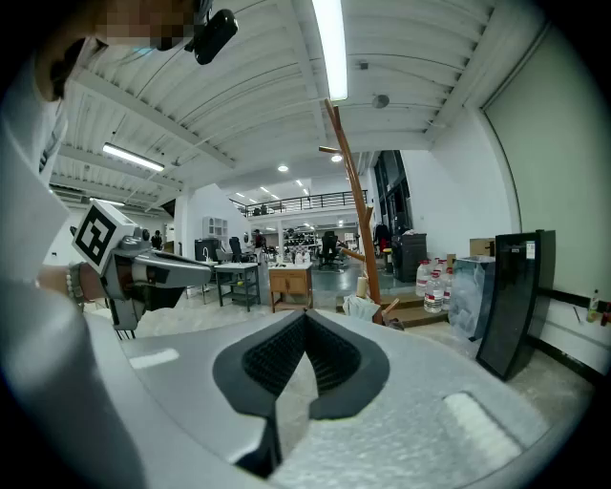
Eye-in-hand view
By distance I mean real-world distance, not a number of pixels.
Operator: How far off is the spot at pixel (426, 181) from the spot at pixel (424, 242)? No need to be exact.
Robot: It's about 119 cm.
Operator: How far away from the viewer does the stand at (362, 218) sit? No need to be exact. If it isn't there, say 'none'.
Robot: Somewhere near 45 cm.
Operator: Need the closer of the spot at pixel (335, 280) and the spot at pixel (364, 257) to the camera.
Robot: The spot at pixel (364, 257), I think.
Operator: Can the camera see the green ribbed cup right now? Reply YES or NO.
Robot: NO.
